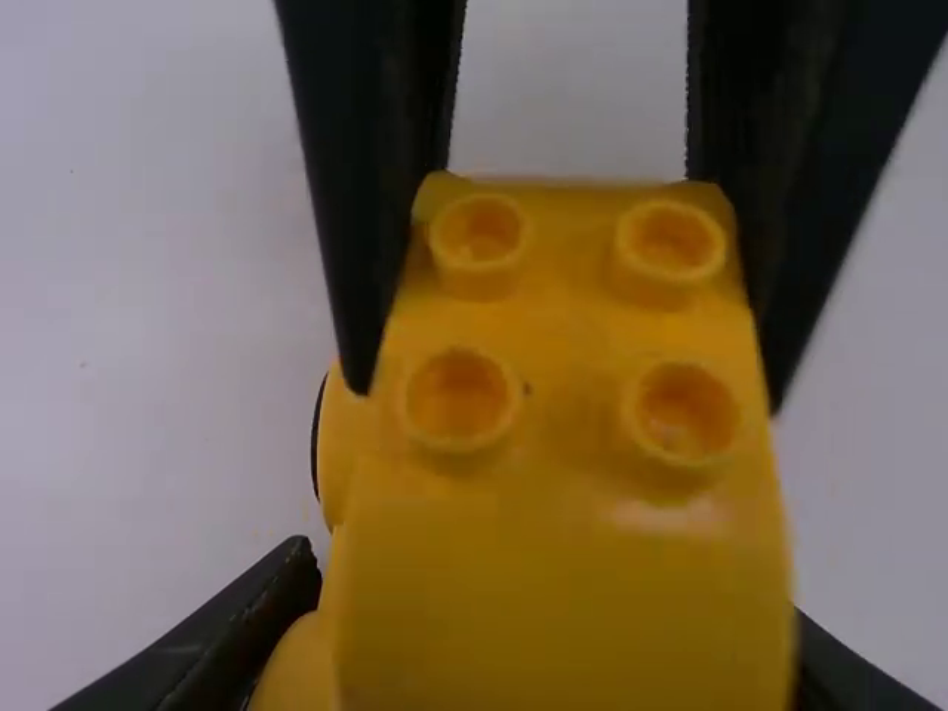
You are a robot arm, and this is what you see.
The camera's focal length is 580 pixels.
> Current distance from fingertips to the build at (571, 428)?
56mm.
